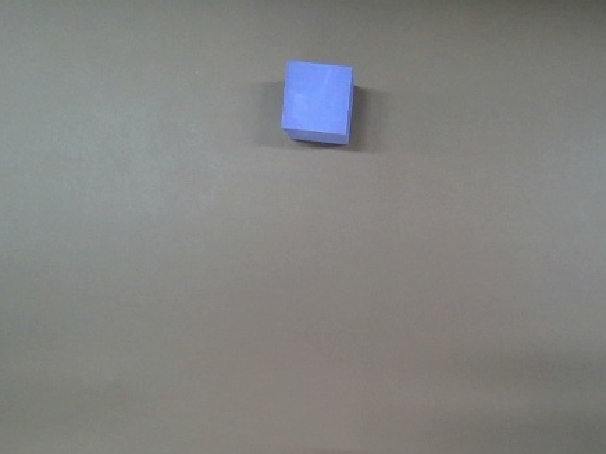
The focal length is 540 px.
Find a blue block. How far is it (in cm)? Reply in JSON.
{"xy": [317, 97], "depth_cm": 48.6}
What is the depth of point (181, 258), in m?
0.563
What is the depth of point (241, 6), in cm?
53.4
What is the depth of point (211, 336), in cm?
57.2
